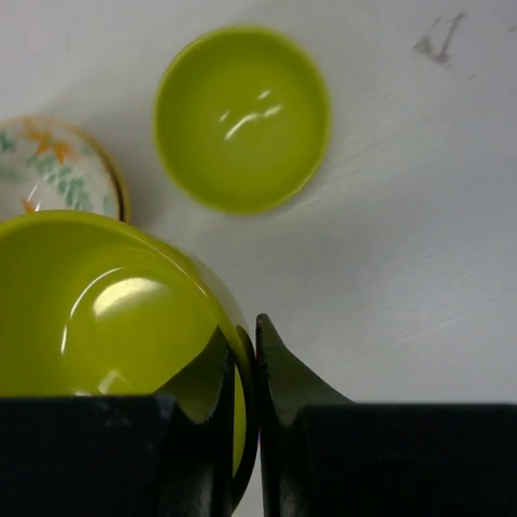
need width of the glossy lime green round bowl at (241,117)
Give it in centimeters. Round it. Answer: Roughly 11 cm.
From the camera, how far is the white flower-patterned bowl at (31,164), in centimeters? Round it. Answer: Roughly 31 cm.
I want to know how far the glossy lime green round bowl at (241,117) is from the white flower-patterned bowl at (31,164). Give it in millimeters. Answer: Roughly 157 mm.
